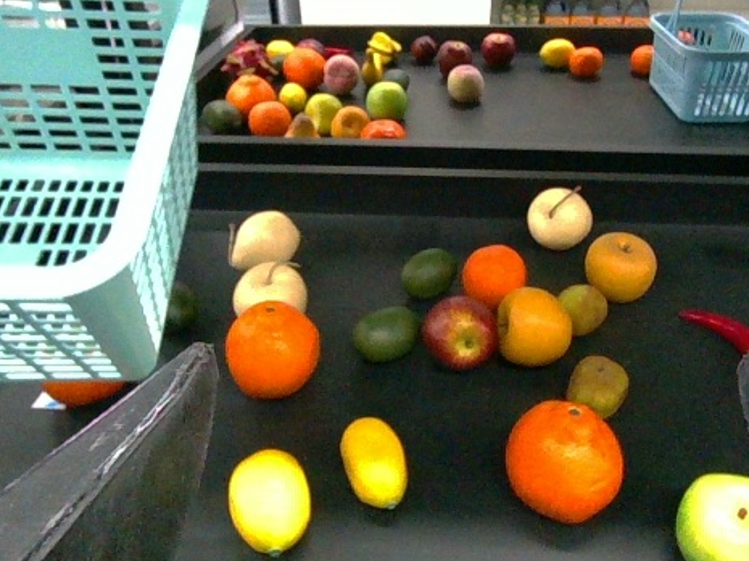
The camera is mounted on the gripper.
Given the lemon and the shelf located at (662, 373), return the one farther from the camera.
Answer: the shelf
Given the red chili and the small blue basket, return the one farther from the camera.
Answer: the small blue basket
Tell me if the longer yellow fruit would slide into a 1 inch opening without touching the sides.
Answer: no
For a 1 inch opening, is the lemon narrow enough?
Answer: no
